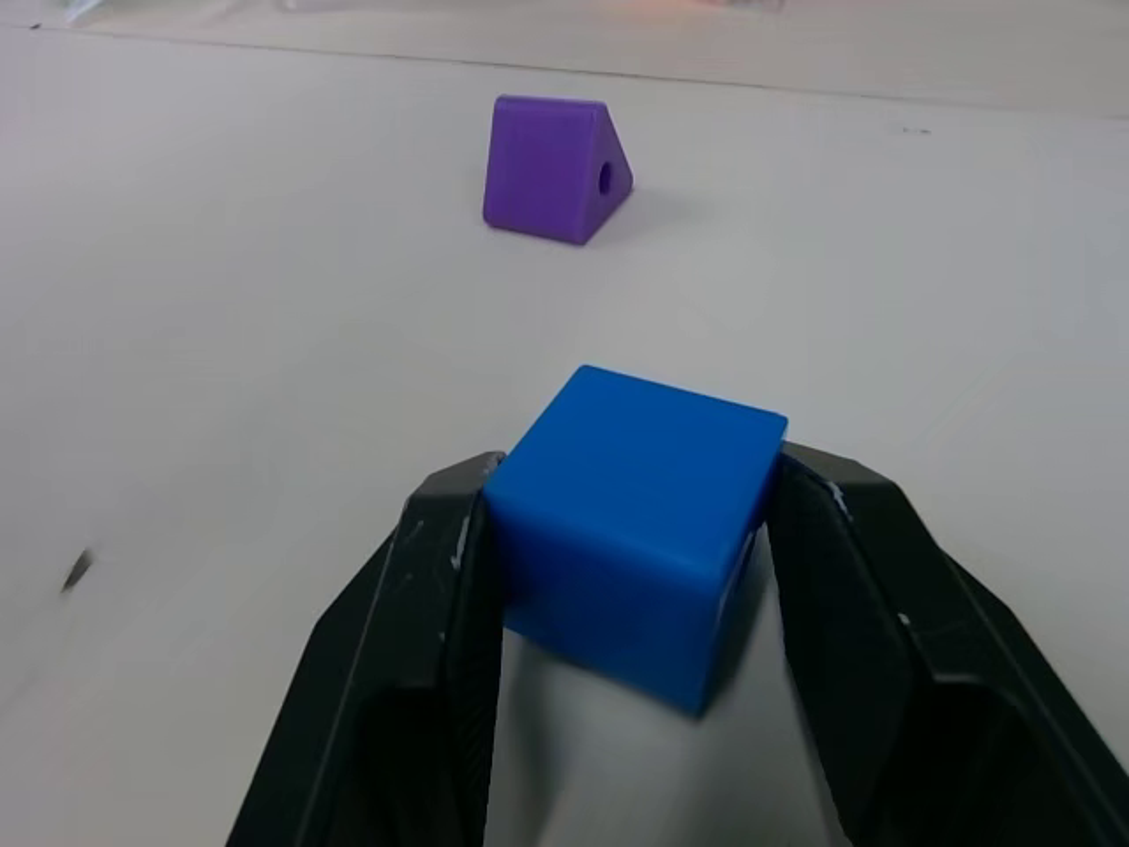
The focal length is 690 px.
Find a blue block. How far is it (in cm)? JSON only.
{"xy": [639, 521], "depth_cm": 7.6}
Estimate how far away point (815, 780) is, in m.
0.08
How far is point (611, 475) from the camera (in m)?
0.08
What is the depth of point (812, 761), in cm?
8.2
